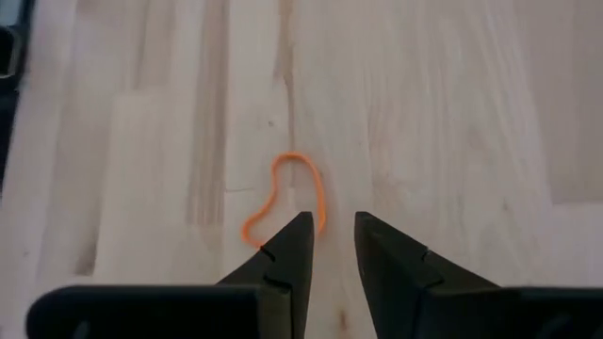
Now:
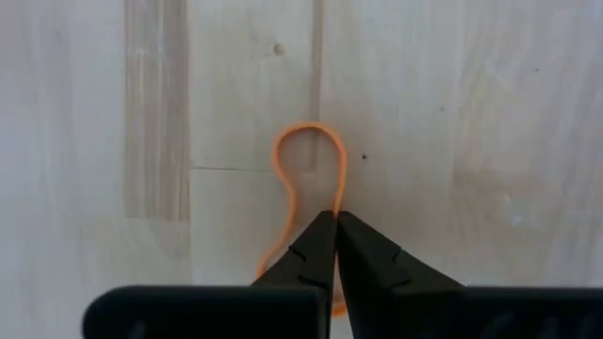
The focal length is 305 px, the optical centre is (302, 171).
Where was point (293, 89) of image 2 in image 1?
[280, 144]
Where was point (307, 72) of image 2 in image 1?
[286, 136]
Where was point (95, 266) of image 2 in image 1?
[164, 260]
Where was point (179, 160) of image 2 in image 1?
[220, 188]
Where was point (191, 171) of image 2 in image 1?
[226, 193]
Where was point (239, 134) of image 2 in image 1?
[252, 170]
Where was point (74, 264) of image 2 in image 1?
[151, 260]
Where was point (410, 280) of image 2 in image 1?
on the gripper
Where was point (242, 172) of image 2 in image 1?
[254, 190]
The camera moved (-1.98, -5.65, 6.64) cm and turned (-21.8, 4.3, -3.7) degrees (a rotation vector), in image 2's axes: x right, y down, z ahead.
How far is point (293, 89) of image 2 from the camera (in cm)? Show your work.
In image 1: (280, 144)
Lens distortion: small
Without the rotation = (280, 144) rotated by (21.8, -4.3, 3.7) degrees = (259, 13)
Parallax in y = 13 - 89 = -76 px
Pixels from centre = 13 - 171 = -158 px
Depth = (focal length · move down - pixels from centre · move ahead) / parallax = (305 · (-5.65) - (-158) · 6.64) / (-76) = (-1723.25 - (-1049.12)) / (-76) = -674.13 / (-76) = 8.9 cm
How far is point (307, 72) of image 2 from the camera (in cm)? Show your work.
In image 1: (286, 136)
Lens distortion: small
Without the rotation = (286, 136) rotated by (21.8, -4.3, 3.7) degrees = (266, 4)
Parallax in y = 4 - 72 = -68 px
Pixels from centre = 4 - 171 = -167 px
Depth = (focal length · move down - pixels from centre · move ahead) / parallax = (305 · (-5.65) - (-167) · 6.64) / (-68) = (-1723.25 - (-1108.88)) / (-68) = -614.37 / (-68) = 9.0 cm
